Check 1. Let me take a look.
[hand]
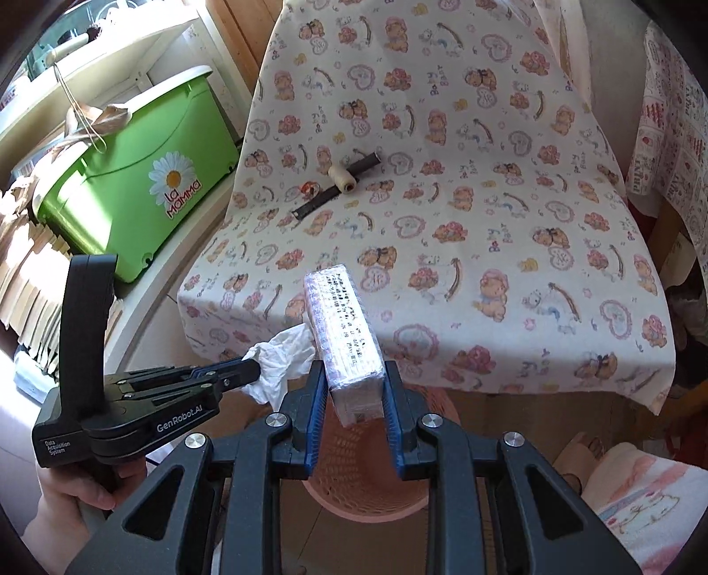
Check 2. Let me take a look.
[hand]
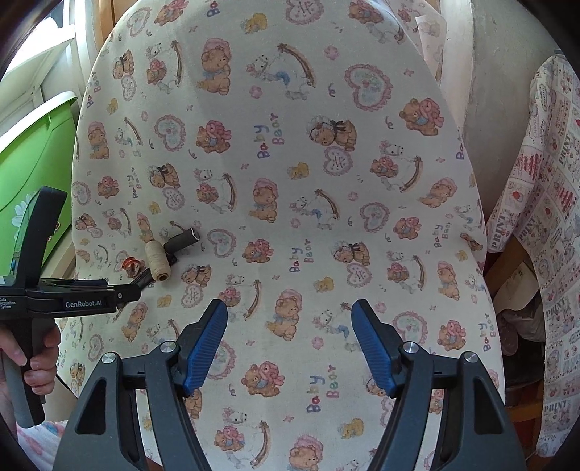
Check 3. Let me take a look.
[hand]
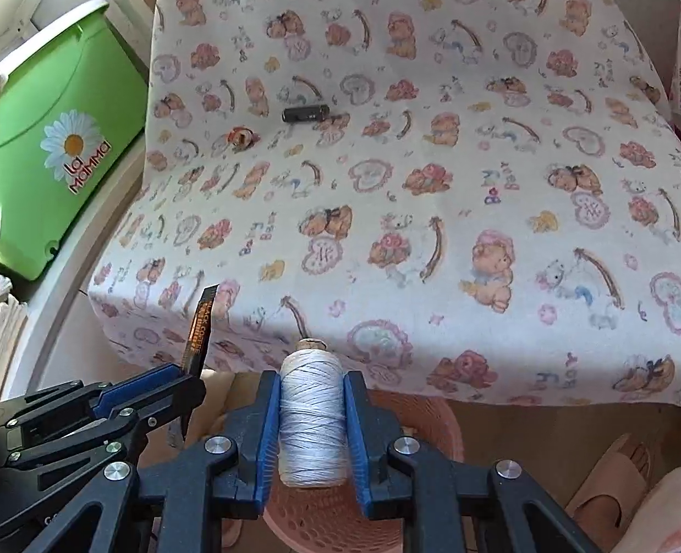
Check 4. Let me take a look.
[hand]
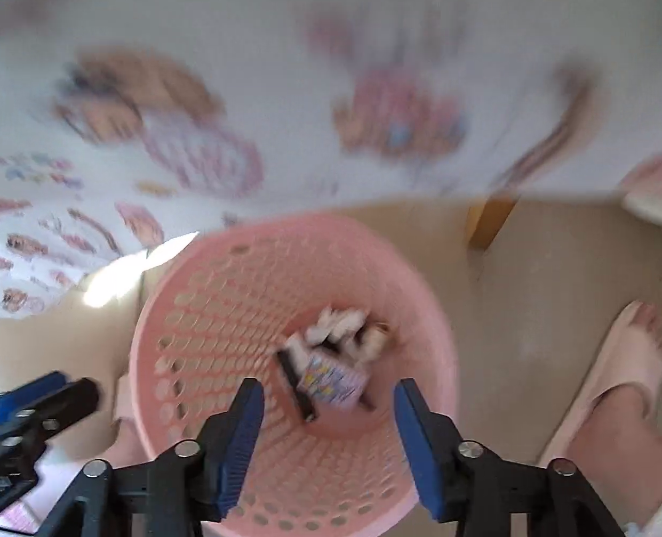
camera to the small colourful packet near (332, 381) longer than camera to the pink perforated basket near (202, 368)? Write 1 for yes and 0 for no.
1
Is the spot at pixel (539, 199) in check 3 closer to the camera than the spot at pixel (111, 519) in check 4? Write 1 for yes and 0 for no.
0
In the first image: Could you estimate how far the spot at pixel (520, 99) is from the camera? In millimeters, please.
Approximately 205 millimeters
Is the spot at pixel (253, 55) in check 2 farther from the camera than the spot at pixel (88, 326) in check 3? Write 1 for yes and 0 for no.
0
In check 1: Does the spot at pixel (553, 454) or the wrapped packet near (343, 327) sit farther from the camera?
The spot at pixel (553, 454)
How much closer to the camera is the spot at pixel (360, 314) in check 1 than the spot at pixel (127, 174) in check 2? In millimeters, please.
68 millimeters
